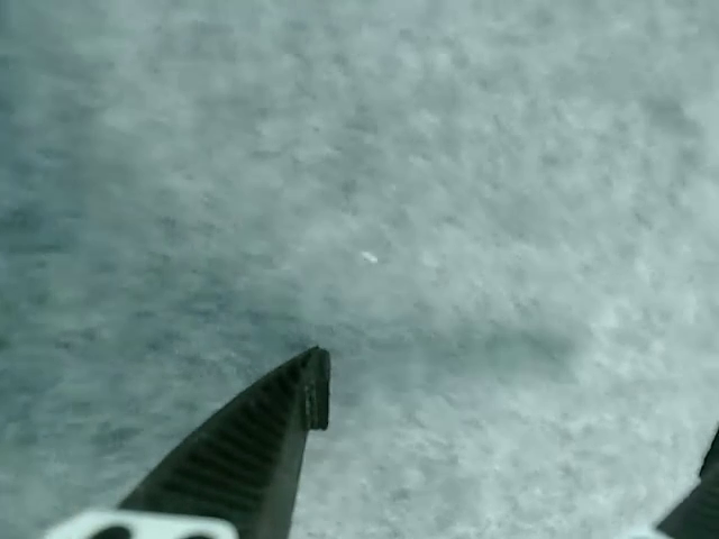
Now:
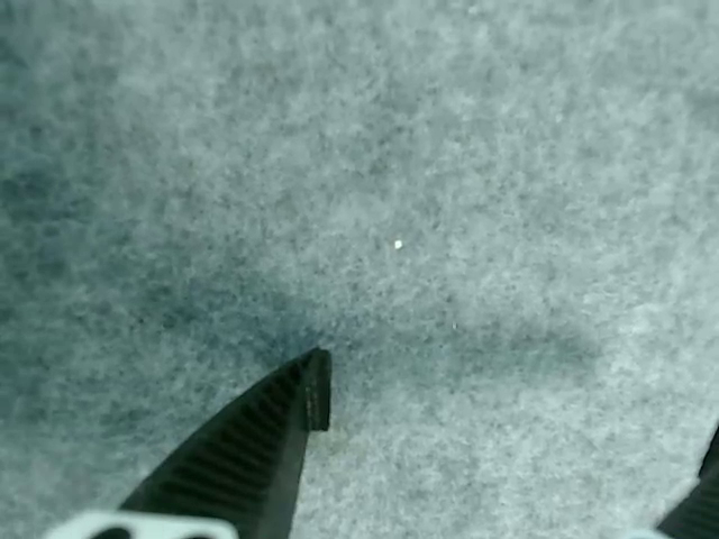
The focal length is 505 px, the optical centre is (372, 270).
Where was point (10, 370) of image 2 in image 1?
[8, 396]
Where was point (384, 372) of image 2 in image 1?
[362, 378]
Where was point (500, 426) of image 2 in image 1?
[478, 424]
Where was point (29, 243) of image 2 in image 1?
[19, 275]
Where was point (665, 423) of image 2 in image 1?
[641, 412]
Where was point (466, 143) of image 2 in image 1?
[432, 159]
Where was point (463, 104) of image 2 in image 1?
[427, 124]
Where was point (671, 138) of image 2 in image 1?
[630, 142]
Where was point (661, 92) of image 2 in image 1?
[618, 101]
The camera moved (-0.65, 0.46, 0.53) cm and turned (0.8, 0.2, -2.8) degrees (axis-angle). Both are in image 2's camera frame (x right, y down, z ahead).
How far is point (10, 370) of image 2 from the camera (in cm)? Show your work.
In image 1: (8, 396)
Lens distortion: small
With the camera's turn undone = (8, 396) rotated by (-0.8, -0.2, 2.8) degrees = (-2, 386)
Disparity in y = 386 - 370 = 16 px
Pixels from centre = 386 - 270 = 116 px
Depth = (focal length * move down - pixels from centre * move ahead) / disparity = (505 * 0.46 - 116 * 0.53) / 16 = (232.3 - 61.48) / 16 = 170.82 / 16 = 10.7 cm
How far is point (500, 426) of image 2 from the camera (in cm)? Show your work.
In image 1: (478, 424)
Lens distortion: small
With the camera's turn undone = (478, 424) rotated by (-0.8, -0.2, 2.8) degrees = (469, 437)
Disparity in x = 469 - 500 = -31 px
Pixels from centre = 469 - 372 = 97 px
Depth = (focal length * move right - pixels from centre * move ahead) / disparity = (505 * (-0.65) - 97 * 0.53) / (-31) = (-328.25 - 51.41) / (-31) = -379.66 / (-31) = 12.2 cm
